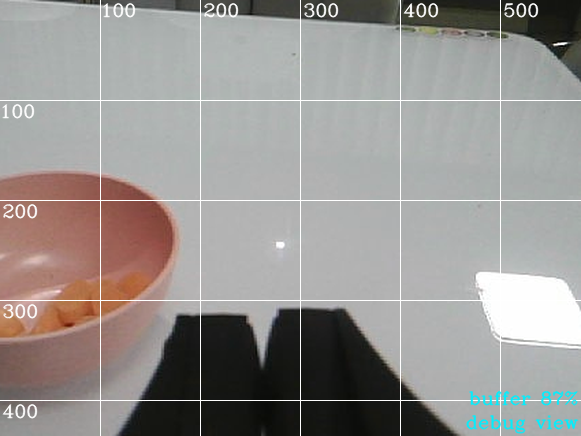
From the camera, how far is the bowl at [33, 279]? 36.7 centimetres
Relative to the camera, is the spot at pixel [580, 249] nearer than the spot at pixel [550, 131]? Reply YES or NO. YES
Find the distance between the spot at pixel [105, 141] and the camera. 53.3 centimetres
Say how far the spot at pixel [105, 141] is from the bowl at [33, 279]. 19.2 centimetres
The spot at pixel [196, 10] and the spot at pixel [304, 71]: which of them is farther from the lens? the spot at pixel [196, 10]
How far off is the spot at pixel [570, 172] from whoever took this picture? 55.8 centimetres
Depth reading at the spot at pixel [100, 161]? 50.5 centimetres
